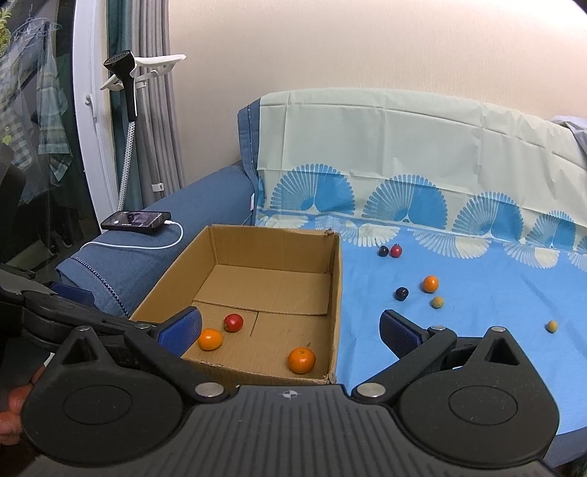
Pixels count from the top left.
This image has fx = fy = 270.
depth at the red tomato at x=233, y=322 (mm): 450
the spot at x=316, y=145 farther than the spot at x=199, y=280 by (mm): 270
range to the spot at x=107, y=147 (mm): 978
